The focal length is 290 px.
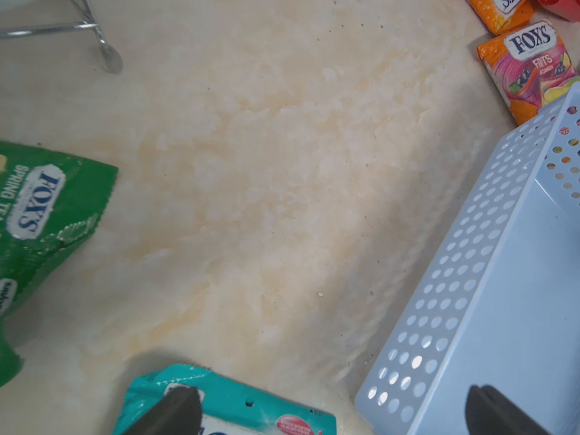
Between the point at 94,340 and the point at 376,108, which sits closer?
the point at 94,340

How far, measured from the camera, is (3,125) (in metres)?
0.200

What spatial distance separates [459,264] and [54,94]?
29.6 centimetres

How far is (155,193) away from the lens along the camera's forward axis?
21.1 centimetres

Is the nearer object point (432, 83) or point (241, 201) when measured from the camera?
point (241, 201)

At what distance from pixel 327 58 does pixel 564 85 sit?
0.970 ft

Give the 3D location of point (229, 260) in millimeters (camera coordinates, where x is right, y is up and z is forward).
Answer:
(-41, -29, 212)

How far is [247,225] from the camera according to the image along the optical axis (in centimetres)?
22.0

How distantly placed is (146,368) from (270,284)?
89 millimetres

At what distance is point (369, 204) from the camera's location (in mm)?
246

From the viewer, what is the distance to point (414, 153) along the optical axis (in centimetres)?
26.8

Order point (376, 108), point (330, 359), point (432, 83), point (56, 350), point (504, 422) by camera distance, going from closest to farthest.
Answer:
point (504, 422) → point (56, 350) → point (330, 359) → point (376, 108) → point (432, 83)

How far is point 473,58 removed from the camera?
316mm

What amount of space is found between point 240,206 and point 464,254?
0.566 feet

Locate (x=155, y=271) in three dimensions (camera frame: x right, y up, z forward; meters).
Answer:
(-0.086, -0.034, 0.200)

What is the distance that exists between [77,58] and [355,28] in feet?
0.742

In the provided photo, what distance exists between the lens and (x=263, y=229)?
0.222 metres

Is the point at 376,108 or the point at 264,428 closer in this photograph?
the point at 264,428

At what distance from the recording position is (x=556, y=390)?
0.817 feet

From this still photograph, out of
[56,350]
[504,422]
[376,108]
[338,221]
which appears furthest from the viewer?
[376,108]

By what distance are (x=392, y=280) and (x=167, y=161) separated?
7.61 inches

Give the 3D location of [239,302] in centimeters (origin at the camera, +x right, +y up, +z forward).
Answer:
(-3.4, -5.6, 20.8)

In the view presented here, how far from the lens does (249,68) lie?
0.246 m
